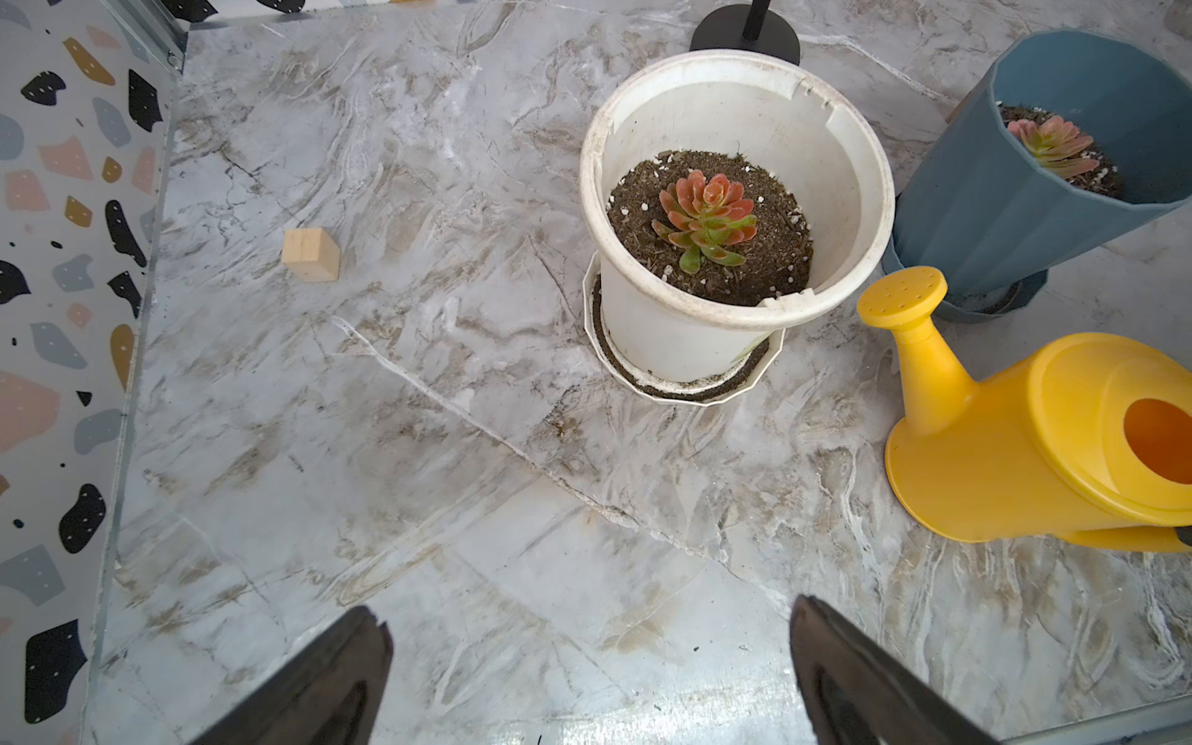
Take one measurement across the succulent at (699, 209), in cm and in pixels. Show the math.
Real span ≈ 6.0 cm
Edges: (680, 178), (735, 265)
Span in the image = √((735 - 680)² + (265 - 178)²) = 103 px
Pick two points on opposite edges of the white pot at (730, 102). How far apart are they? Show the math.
Real span ≈ 16.2 cm
Edges: (645, 69), (794, 324)
Span in the image = √((794 - 645)² + (324 - 69)²) = 295 px
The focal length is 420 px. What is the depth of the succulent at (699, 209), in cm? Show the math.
Depth = focal length · real span / span in the image = 420 · 6.0 / 103 = 24.5 cm
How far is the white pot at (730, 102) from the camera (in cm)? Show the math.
Depth = focal length · real span / span in the image = 420 · 16.2 / 295 = 23.1 cm
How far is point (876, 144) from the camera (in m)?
0.225
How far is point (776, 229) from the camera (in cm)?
27.1
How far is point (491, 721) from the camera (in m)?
0.271
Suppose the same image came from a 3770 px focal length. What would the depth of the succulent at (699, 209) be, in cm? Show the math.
Depth = focal length · real span / span in the image = 3770 · 6.0 / 103 = 219.6 cm
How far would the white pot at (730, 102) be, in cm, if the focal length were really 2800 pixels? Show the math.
Depth = focal length · real span / span in the image = 2800 · 16.2 / 295 = 153.8 cm
